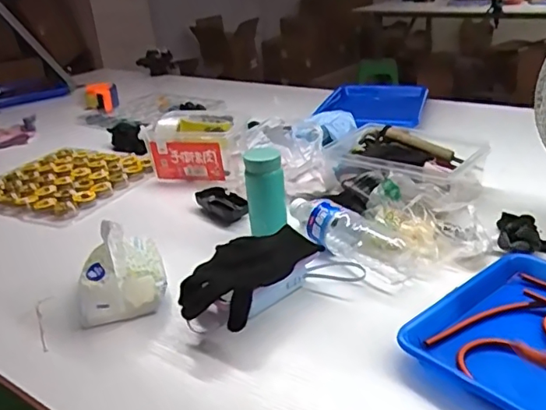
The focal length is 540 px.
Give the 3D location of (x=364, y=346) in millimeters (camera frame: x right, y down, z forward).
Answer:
(101, 155, 586)

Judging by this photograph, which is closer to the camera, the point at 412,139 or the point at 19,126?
the point at 412,139

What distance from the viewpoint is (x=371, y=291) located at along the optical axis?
0.672 metres

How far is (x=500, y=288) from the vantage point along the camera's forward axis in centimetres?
64.3

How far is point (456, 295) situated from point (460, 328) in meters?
0.045

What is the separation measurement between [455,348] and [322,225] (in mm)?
263

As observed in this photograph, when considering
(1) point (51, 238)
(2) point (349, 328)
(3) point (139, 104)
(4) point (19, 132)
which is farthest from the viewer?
(3) point (139, 104)

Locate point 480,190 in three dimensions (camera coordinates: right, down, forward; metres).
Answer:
(0.351, -0.024, 0.896)

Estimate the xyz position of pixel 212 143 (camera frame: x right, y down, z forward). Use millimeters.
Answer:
(-113, -116, 1011)

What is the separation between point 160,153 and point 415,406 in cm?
72.2

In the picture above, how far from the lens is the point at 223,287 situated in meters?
0.616

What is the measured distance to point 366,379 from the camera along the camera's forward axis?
548 mm

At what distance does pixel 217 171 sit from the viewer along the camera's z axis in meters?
1.042

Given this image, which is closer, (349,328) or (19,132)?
(349,328)

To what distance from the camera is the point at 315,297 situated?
2.211 ft

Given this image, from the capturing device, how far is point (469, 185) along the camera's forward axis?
87.6cm

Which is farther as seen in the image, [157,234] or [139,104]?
[139,104]

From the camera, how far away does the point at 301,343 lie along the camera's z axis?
2.013ft

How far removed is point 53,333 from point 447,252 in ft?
1.689

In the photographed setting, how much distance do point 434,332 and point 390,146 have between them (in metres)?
0.472

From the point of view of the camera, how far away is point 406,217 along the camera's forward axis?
731mm

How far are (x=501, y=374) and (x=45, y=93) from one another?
1777 millimetres

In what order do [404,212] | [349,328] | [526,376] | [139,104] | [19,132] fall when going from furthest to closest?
1. [139,104]
2. [19,132]
3. [404,212]
4. [349,328]
5. [526,376]
